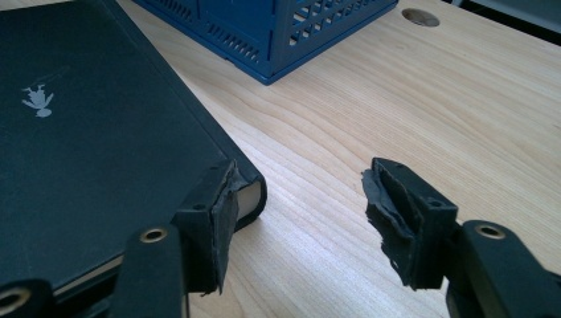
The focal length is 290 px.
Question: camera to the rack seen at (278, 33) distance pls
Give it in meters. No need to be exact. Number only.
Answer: 0.21

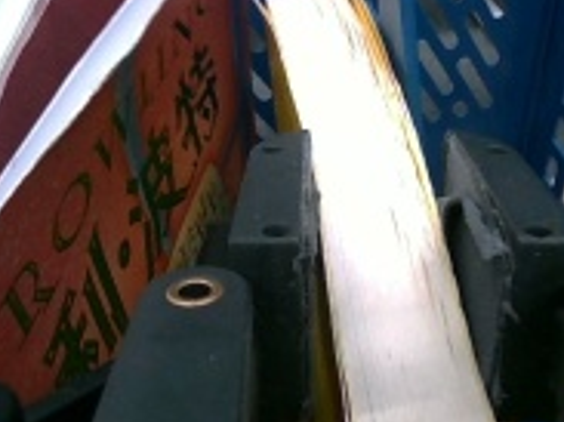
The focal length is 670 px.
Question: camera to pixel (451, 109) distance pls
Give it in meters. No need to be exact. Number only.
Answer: 0.24

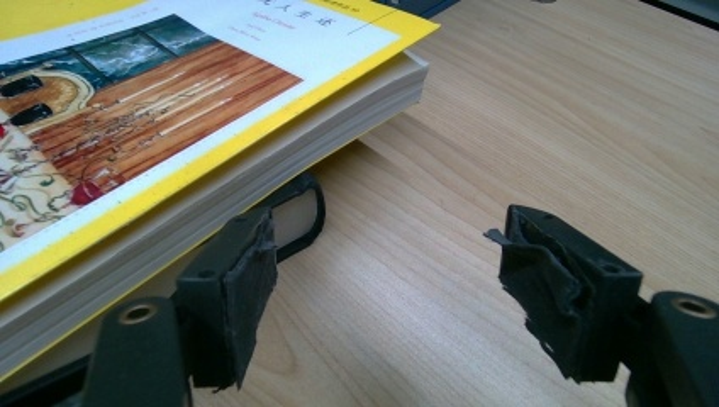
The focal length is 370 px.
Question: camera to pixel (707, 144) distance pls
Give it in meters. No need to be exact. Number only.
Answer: 0.24

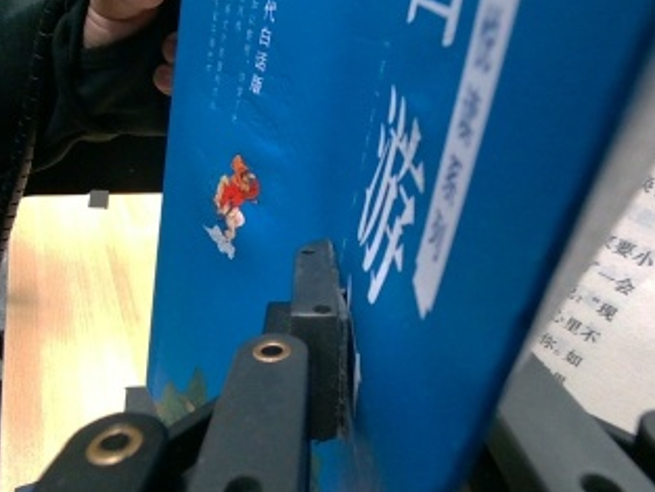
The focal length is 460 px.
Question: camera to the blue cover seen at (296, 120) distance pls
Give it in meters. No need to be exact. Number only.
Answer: 0.12

